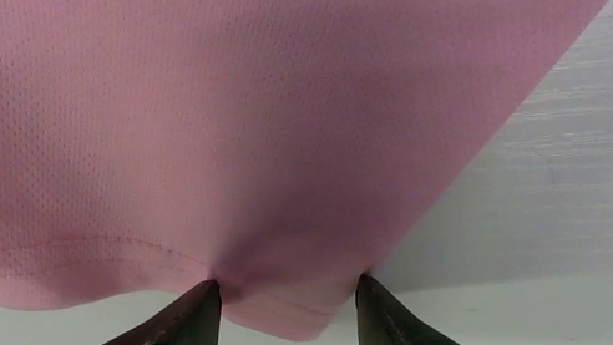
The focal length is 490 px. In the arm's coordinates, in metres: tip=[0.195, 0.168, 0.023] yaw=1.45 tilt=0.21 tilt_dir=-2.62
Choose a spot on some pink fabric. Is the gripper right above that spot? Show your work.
Pink fabric: pixel (168, 106)
Where the gripper would land: (287, 288)
Offset right in the image ≈ -0.023 m
Offset up in the image ≈ 0.061 m
Image right, in the arm's axes = (cos(yaw), sin(yaw)) = (cos(1.45), sin(1.45)) = (0.121, 0.993)
Image up, in the arm's axes = (-sin(yaw), cos(yaw)) = (-0.993, 0.121)
Move = offset right × image right + offset up × image up = -0.023 × (0.121, 0.993) + 0.061 × (-0.993, 0.121) = (-0.063, -0.015) m
New position = tip + move = (0.195, 0.168) + (-0.063, -0.015) = (0.132, 0.153) m
Distance to move = √((-0.063)² + (-0.015)²) = 0.065 m
Lined up (within 0.02 m)? 0.065 ≥ 0.02, so no
